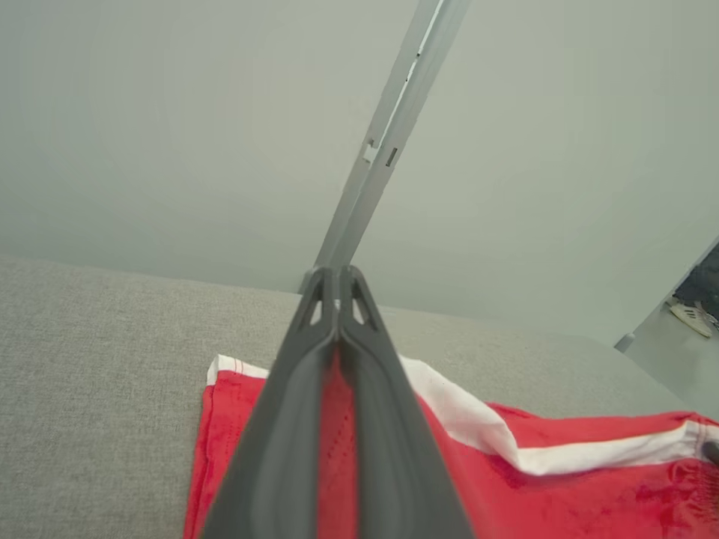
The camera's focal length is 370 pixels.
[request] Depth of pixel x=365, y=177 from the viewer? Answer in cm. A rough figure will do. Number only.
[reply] 64
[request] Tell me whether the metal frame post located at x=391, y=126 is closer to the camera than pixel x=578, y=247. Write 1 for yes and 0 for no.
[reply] 1
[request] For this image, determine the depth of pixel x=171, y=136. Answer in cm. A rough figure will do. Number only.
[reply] 50
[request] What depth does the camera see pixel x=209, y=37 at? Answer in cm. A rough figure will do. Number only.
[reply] 45
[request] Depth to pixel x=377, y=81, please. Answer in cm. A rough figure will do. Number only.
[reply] 56
